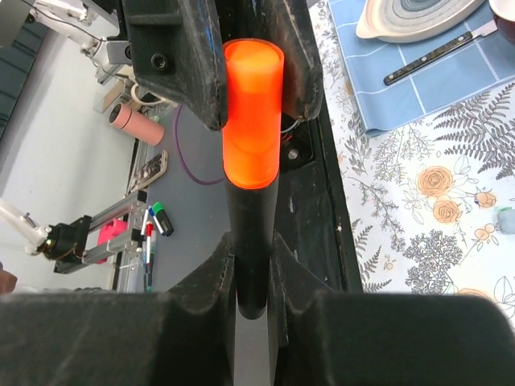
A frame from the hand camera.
Input: If the mug near (503, 23) were shoved straight toward the bright orange cap near (254, 62), which way would it slide in the camera's view, left or right?
Output: Left.
Input: With columns numbered from the right edge, is the column shift that would bring the mug near (503, 23) to the centre positive or negative?
Output: Positive.
Input: Is it false that the mug near (503, 23) is closer to the camera than the bright orange cap near (254, 62)?
Output: Yes.
